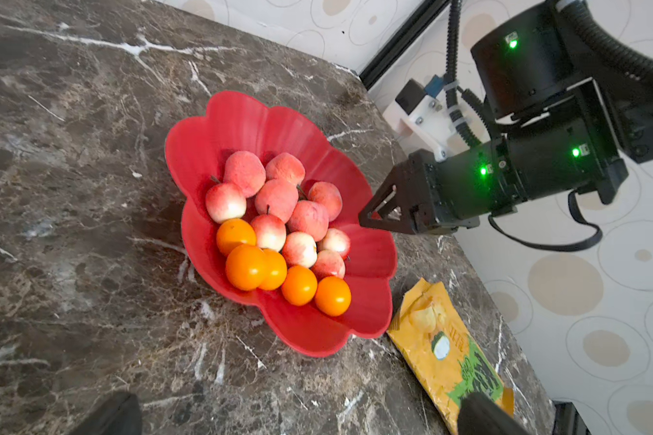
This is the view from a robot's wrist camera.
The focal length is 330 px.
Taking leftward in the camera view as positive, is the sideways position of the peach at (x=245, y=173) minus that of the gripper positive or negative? Positive.
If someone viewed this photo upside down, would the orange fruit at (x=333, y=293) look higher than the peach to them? Yes.
